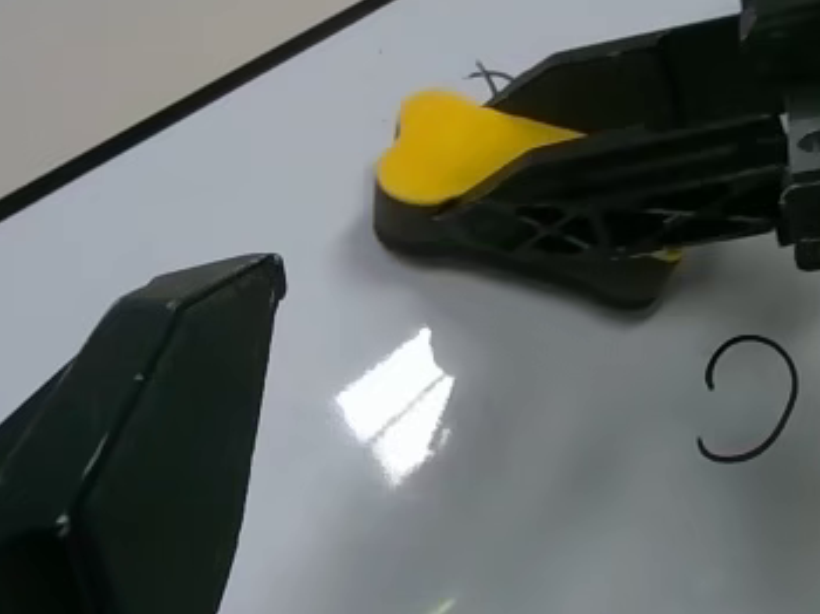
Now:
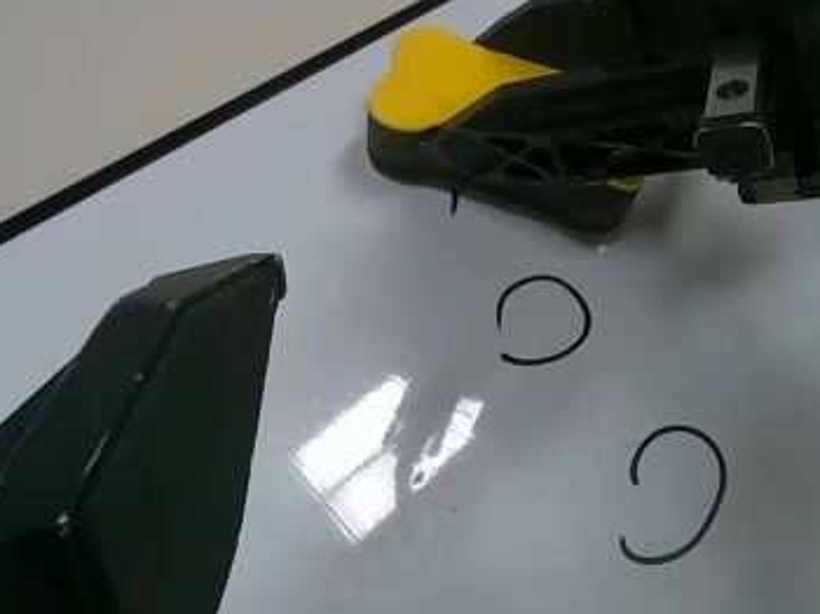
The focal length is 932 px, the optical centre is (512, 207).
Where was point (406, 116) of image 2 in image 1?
moved
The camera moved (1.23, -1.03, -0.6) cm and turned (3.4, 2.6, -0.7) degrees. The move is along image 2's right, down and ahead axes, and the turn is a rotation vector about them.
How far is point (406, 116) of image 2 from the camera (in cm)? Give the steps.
In image 1: it moved, so can't triangulate
Depth by eye ≈ 22.6 cm
